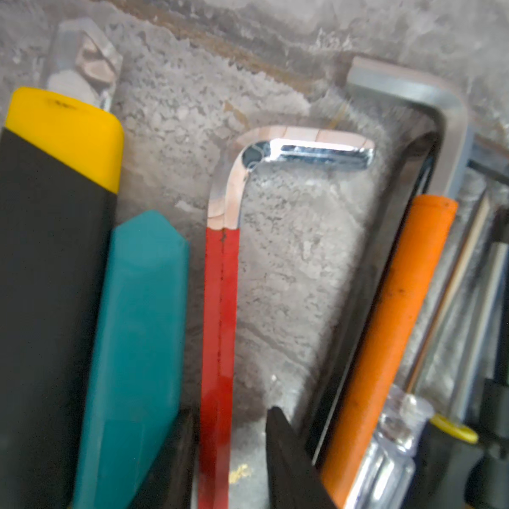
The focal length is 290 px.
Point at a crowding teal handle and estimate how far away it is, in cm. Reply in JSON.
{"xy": [138, 317], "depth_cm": 8.2}
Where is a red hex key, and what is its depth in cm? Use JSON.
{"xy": [220, 307], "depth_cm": 8.7}
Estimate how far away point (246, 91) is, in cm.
9.1
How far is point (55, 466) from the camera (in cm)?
7.7
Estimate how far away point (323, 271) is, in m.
0.10
